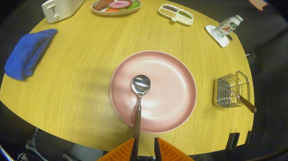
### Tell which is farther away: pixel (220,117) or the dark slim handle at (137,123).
pixel (220,117)

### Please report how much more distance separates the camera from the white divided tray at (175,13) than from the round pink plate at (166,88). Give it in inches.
5.2 in

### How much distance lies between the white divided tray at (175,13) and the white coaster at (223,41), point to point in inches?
11.2 in

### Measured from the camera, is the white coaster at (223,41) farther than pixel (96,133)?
yes

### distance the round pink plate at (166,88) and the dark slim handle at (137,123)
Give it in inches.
4.7 in

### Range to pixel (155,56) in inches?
10.8 in

